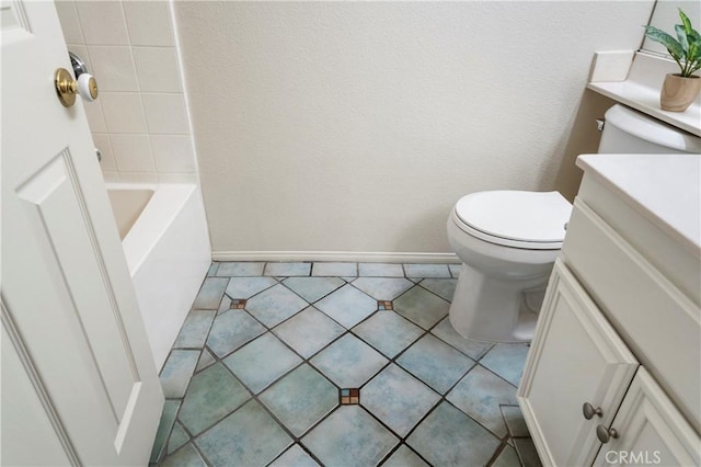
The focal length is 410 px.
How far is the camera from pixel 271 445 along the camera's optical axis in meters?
1.15

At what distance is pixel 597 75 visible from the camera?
1562 millimetres

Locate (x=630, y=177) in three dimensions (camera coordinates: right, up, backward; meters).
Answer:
(0.50, 0.10, -0.74)

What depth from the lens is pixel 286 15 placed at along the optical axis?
1448 millimetres

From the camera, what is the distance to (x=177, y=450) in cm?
113

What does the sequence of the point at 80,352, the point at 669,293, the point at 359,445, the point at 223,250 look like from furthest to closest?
the point at 223,250
the point at 359,445
the point at 80,352
the point at 669,293

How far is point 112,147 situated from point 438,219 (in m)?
1.40

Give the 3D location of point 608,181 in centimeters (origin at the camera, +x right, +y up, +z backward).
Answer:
(45, 9, -73)

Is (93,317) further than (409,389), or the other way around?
(409,389)

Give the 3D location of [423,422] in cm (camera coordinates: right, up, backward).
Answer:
(21, -56, -122)

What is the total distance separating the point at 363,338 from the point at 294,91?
96 centimetres

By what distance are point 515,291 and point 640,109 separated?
28.3 inches

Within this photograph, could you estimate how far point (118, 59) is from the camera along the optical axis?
4.91ft

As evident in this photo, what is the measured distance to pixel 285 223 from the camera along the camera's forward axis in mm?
1856

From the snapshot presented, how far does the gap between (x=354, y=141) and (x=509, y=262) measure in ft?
2.54

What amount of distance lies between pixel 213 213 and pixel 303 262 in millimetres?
464

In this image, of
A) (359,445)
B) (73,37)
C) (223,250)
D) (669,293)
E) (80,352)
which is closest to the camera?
(669,293)

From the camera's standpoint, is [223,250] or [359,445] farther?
[223,250]

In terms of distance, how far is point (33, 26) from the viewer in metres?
0.64

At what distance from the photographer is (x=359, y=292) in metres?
1.76

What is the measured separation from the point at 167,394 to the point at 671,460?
1.26 metres

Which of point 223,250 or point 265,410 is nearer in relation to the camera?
point 265,410

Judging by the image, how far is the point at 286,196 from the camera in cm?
179
